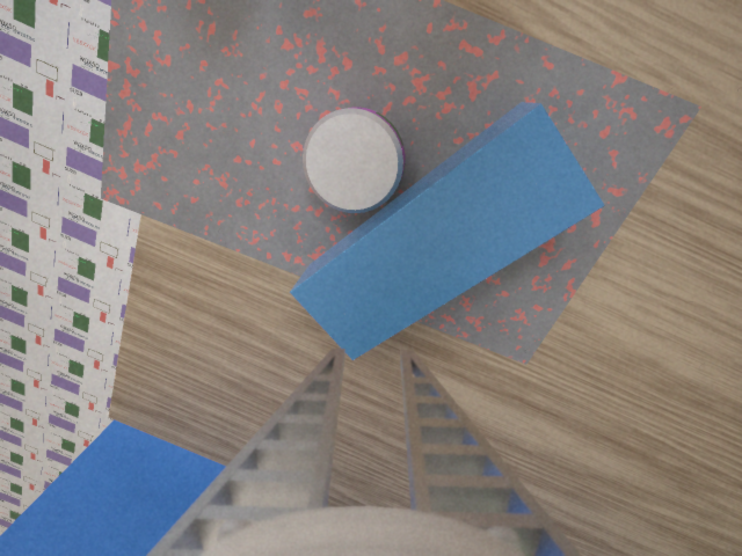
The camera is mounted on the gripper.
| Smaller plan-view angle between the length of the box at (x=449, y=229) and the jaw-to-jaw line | 40° |
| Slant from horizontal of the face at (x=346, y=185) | 0° |
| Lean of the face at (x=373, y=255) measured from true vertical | 90° |
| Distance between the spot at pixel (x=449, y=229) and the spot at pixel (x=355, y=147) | 10.1 cm |
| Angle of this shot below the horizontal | 65° |
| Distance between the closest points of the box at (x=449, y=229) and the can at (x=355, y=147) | 0.7 cm |
